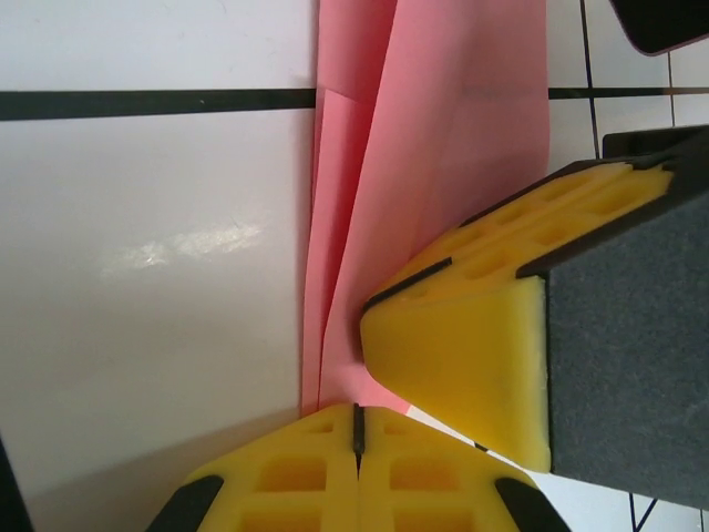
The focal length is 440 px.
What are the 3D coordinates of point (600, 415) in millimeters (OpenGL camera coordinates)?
(40, -24, -70)

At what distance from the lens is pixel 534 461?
0.073 meters

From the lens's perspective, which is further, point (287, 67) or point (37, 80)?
point (287, 67)

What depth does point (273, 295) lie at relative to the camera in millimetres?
85

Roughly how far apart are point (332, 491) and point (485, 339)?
0.033m

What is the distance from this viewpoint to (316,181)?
90 mm

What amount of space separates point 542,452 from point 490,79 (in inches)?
4.08

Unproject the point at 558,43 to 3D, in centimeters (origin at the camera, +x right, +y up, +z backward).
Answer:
(7.4, 8.0, -15.5)

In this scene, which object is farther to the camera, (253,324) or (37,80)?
(253,324)

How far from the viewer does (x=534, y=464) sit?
7.3 cm

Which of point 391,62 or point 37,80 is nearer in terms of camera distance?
point 37,80

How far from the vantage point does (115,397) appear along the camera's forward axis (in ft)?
0.224

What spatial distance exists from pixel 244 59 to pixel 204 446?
0.071 m

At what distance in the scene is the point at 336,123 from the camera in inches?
3.66

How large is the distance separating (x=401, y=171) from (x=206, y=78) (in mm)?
48

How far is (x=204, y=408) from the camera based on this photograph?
0.253 ft

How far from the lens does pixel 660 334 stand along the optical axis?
66mm

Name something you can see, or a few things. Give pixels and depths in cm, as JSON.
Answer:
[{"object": "pink paper", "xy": [443, 133], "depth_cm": 11.6}]
